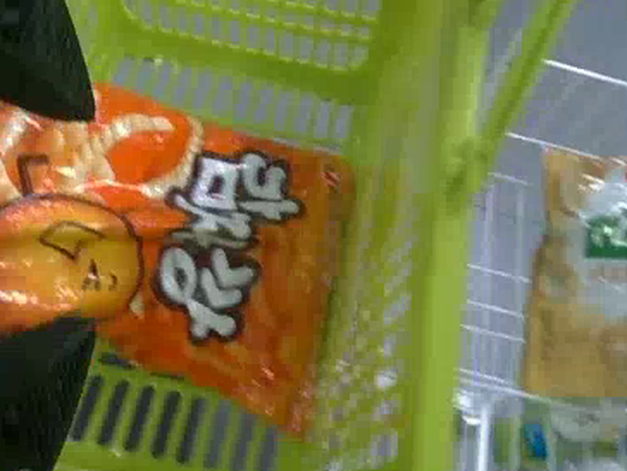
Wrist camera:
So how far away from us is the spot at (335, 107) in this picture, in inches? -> 18.4 inches from the camera.
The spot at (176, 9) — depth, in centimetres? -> Roughly 43.4 centimetres.
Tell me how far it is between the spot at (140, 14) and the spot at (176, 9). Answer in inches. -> Best guess: 1.1 inches.
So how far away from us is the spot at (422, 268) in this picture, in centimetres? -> 21.4 centimetres, roughly.
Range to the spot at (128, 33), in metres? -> Estimated at 0.451 metres.
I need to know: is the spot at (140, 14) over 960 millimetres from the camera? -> Nope.
